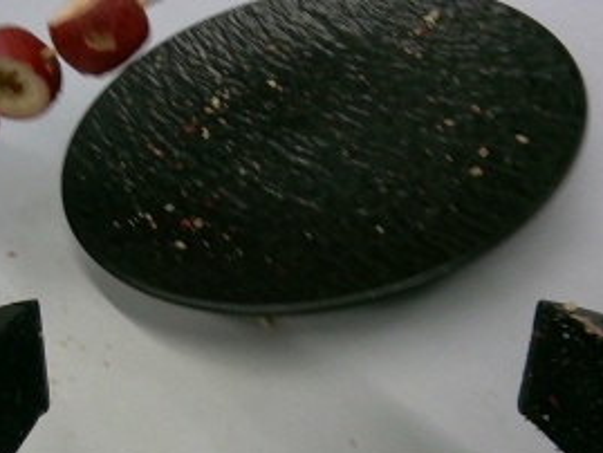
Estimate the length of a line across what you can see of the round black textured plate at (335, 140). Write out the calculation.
True span ≈ 19.5 cm
Edges: (68, 156), (572, 156)
Apparent span = 572 − 68 = 504 px
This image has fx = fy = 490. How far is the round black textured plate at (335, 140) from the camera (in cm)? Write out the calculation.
Distance from the camera = focal length × true span / apparent span = 490 × 19.5 / 504 = 19.0 cm
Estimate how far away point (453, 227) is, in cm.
15.1
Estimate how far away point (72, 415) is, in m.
0.165
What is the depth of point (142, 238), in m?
0.185
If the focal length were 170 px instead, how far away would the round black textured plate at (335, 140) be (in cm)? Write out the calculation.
Distance from the camera = focal length × true span / apparent span = 170 × 19.5 / 504 = 6.6 cm
